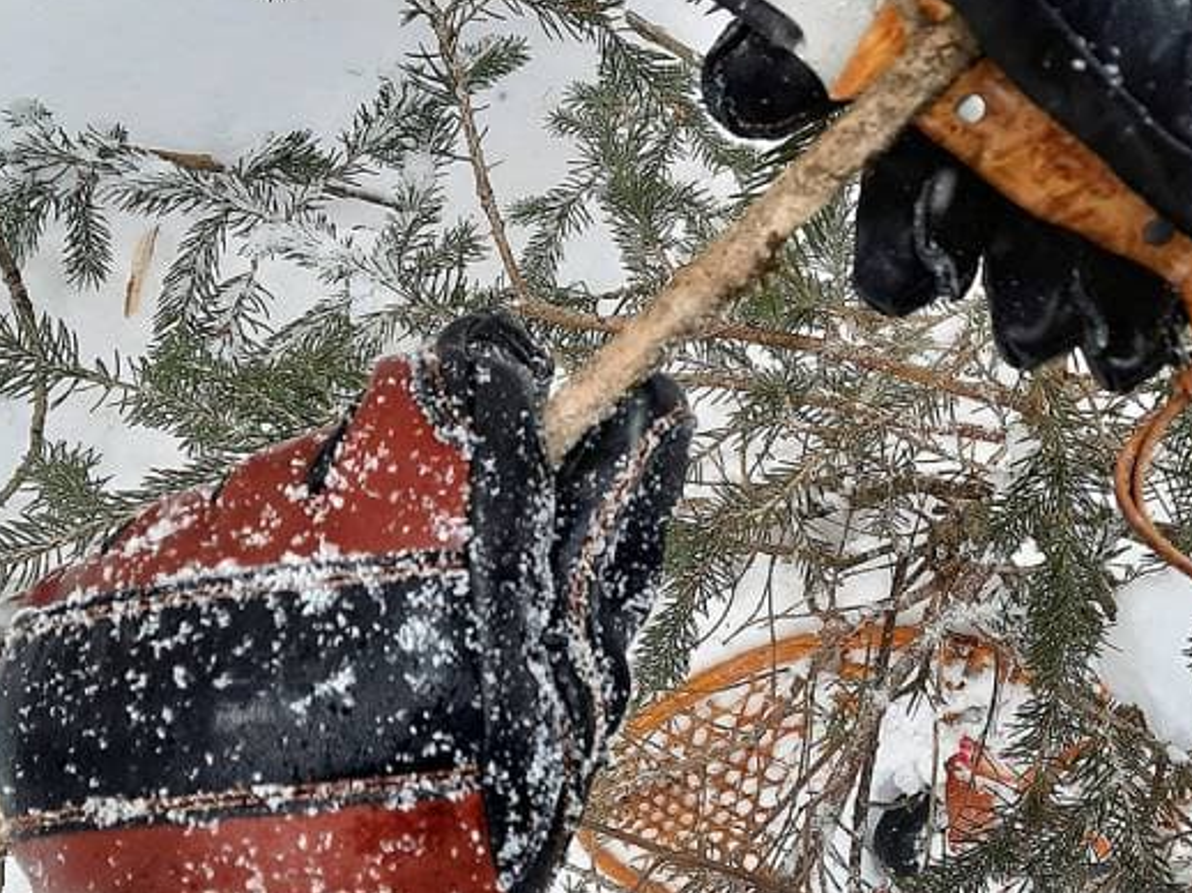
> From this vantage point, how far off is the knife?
36.4 cm
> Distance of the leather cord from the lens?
39.9 cm
